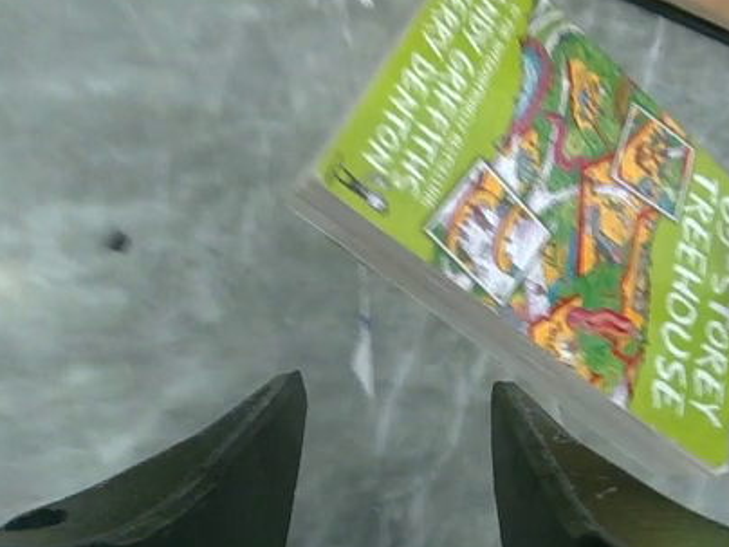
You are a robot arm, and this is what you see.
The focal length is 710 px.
What about the green cartoon book, within 240 millimeters of the jaw tips? Reply YES or NO. YES
